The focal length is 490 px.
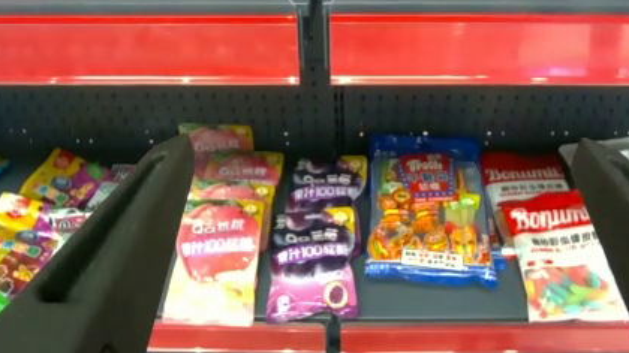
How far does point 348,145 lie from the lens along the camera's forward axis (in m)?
0.76

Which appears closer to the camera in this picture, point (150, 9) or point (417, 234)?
point (150, 9)

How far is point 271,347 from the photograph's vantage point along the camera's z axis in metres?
0.60

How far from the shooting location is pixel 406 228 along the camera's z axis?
62.7cm

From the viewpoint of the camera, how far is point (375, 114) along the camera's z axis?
0.72m

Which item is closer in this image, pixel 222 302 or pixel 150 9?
pixel 150 9

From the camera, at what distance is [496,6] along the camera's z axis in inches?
10.52

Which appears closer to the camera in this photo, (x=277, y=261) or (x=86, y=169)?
(x=277, y=261)

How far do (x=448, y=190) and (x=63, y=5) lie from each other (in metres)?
0.51

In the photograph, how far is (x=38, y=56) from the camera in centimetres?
30.5

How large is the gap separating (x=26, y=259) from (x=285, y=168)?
36.2cm

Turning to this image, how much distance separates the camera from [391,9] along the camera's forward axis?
27.2 cm

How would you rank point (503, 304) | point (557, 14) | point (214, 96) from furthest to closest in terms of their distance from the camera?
point (214, 96), point (503, 304), point (557, 14)

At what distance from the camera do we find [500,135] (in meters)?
0.74

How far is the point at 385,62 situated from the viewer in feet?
0.92

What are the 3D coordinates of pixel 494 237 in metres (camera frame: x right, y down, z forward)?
(0.237, 0.081, 0.631)

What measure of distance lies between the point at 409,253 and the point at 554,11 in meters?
0.39

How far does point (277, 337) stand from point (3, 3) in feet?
1.44

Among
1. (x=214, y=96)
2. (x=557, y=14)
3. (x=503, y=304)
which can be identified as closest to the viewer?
(x=557, y=14)

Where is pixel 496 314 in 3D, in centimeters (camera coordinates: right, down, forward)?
(21.8, 16.7, 57.7)

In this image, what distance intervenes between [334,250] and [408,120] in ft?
0.75

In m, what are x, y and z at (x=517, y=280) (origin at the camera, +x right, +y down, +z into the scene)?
(0.255, 0.132, 0.603)

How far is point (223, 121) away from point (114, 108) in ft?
0.53
